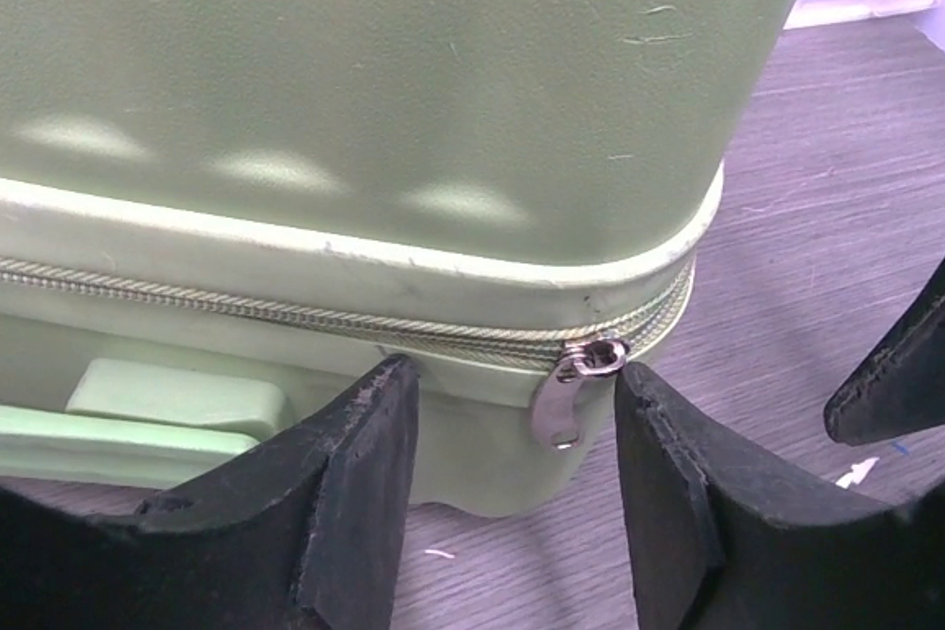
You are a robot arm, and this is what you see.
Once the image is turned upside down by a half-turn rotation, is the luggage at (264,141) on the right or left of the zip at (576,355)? right
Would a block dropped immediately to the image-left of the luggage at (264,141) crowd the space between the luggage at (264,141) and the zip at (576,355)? no
